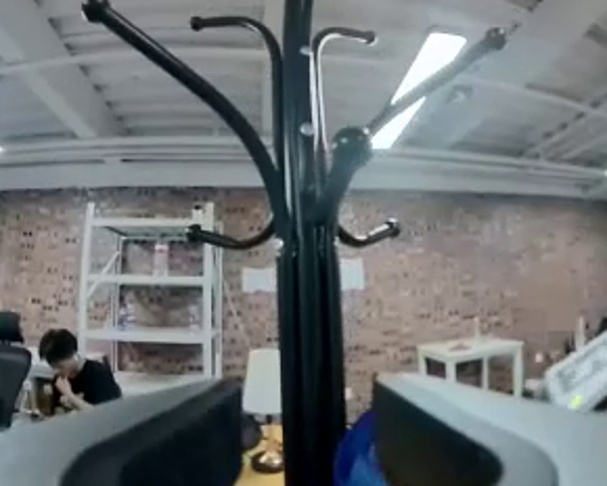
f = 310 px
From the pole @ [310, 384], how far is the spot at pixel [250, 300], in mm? Around 2464 mm
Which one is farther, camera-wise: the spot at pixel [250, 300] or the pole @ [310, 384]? The spot at pixel [250, 300]
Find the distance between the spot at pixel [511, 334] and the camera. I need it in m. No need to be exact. Around 2.93 m
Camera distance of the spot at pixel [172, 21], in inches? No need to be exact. Around 61 in
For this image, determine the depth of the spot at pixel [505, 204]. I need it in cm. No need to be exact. Around 321 cm
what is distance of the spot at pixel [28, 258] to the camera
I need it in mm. Around 2364 mm
